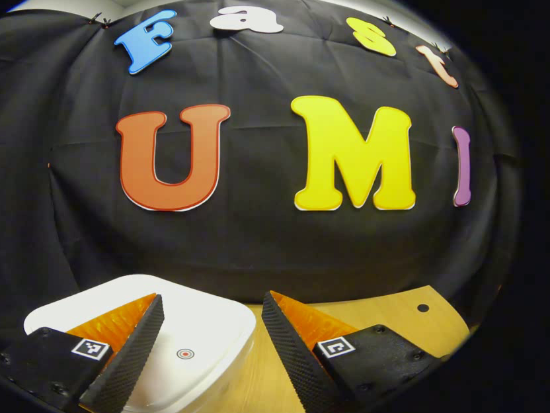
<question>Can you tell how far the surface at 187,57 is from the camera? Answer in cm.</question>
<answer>41.4</answer>
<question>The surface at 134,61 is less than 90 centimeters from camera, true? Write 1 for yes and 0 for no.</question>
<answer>1</answer>
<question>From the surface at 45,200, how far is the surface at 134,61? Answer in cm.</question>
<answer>57.0</answer>
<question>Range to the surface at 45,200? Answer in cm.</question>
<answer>33.5</answer>
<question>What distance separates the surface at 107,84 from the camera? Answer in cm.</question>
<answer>38.3</answer>
